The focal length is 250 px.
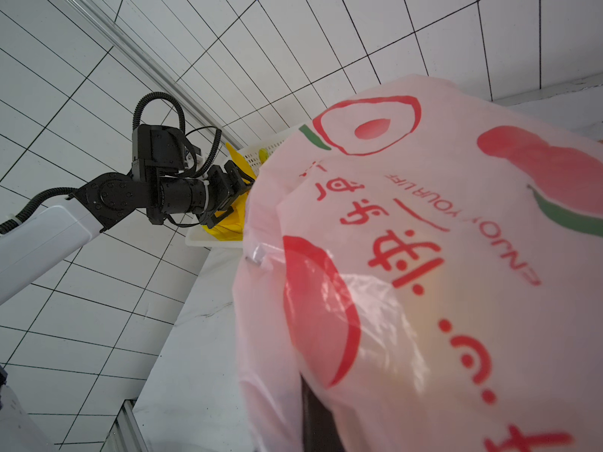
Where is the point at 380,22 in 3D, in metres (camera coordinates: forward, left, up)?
(0.387, -0.121, 0.290)

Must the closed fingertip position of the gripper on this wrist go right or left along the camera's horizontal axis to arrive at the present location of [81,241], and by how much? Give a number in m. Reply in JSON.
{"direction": "left", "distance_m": 0.278}

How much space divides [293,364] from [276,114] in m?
0.647

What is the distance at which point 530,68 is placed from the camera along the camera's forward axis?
0.360 metres

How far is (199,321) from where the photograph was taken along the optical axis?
61.5 cm

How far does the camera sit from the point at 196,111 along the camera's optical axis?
74.5 cm

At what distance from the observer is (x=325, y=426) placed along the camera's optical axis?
63 mm

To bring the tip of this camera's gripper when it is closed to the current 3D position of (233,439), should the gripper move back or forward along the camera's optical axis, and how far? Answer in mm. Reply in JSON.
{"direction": "forward", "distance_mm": 308}

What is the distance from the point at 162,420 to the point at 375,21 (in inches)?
31.59

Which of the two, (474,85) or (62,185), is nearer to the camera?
(474,85)

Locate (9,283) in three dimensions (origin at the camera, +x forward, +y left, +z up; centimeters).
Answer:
(27.9, 32.3, -6.0)

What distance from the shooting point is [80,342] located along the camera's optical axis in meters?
0.584

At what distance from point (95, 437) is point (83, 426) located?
1.66 inches

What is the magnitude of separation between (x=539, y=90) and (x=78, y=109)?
88.7cm

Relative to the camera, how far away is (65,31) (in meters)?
0.567

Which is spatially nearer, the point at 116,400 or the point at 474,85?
the point at 474,85

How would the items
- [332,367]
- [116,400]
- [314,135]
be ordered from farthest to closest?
[116,400] > [314,135] > [332,367]

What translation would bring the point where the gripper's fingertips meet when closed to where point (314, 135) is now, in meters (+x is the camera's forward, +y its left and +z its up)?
(0.071, -0.008, 0.106)

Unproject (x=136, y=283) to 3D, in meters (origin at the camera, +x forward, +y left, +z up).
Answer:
(0.662, 0.433, -0.140)

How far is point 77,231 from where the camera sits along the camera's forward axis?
313mm

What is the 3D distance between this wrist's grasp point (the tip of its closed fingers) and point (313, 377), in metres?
0.021

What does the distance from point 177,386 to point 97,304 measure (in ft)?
0.885

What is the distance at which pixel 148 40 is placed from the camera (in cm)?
60.4

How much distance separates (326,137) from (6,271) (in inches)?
14.62

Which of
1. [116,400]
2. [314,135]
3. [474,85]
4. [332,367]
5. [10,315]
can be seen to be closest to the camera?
[332,367]

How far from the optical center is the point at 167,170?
399 millimetres
